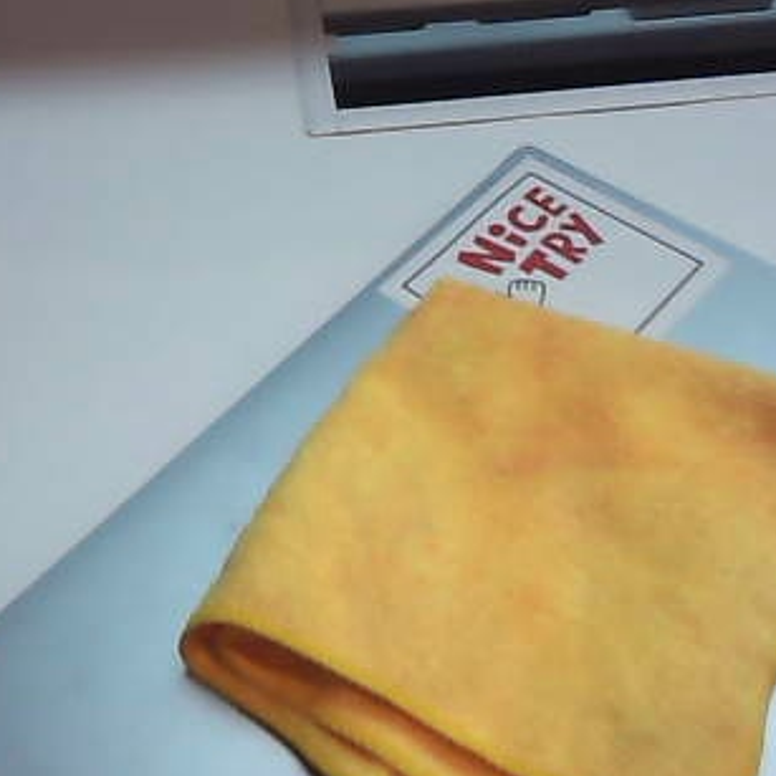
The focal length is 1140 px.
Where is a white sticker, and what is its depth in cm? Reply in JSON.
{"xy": [547, 238], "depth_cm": 41.7}
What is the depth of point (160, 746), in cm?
31.6
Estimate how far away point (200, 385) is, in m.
0.410
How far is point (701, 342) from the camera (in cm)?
38.9
